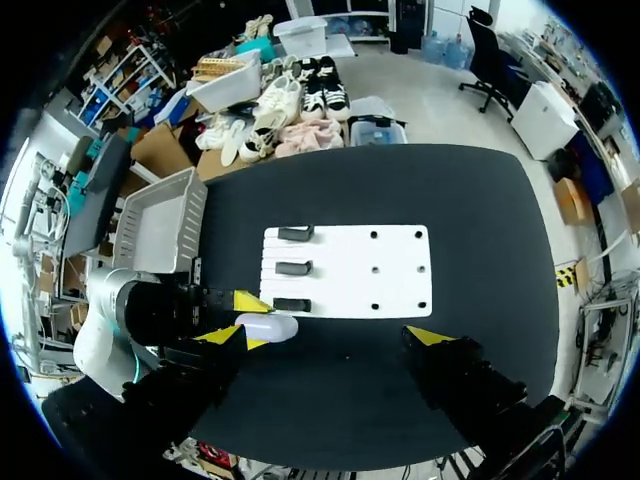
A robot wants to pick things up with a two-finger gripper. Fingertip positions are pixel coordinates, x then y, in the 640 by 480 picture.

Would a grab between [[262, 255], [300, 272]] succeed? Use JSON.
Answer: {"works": false, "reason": "finger_hits_object"}

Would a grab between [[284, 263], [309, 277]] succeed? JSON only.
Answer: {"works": false, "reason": "too_narrow"}

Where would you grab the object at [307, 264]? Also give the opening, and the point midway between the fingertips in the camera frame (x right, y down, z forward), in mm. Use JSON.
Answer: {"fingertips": [[297, 259], [297, 282]], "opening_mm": 39, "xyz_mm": [-46, 33, 356]}

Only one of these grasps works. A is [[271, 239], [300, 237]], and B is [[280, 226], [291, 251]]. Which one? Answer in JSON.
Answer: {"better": "B", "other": "finger_hits_object"}

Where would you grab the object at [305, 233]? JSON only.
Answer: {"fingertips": [[298, 225], [299, 249]]}

